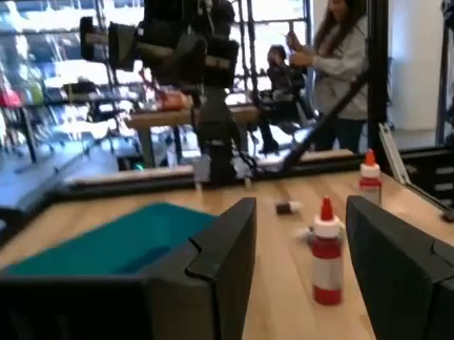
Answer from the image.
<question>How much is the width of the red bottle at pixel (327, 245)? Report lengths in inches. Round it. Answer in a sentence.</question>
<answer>The physical width of the red bottle at pixel (327, 245) comes out to 1 in.</answer>
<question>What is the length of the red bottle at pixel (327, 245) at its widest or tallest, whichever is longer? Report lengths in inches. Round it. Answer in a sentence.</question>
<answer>The overall length of the red bottle at pixel (327, 245) works out to 5 in.</answer>
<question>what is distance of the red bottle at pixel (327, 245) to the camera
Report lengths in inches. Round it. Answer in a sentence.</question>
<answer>Relative to the camera, the red bottle at pixel (327, 245) sits at a depth of 14 in.</answer>
